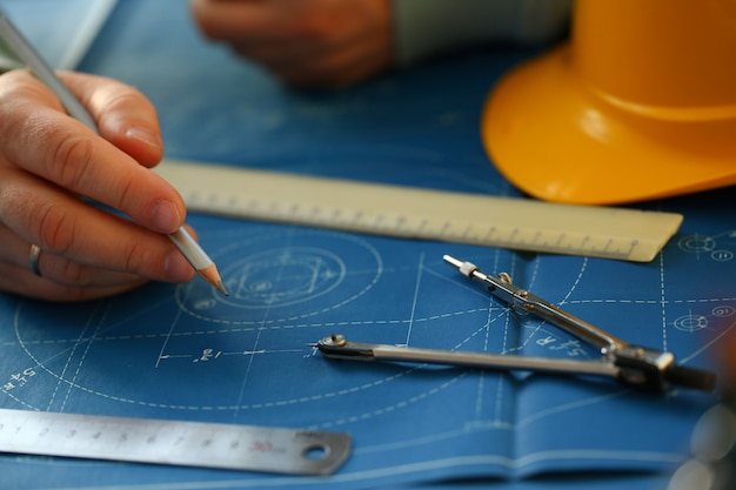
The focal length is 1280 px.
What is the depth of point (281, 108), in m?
0.708
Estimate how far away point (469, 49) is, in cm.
72.9
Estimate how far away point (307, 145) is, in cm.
67.2
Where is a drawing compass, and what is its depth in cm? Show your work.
Position in the image: (532, 304)
Edges: (316, 343), (715, 378)
Apparent size = sqrt((715 - 316)^2 + (378 - 343)^2) = 401 px
Physical size ≈ 15.5 cm
Distance = focal length * physical size / apparent size = 1280 * 15.5 / 401 = 49.5 cm
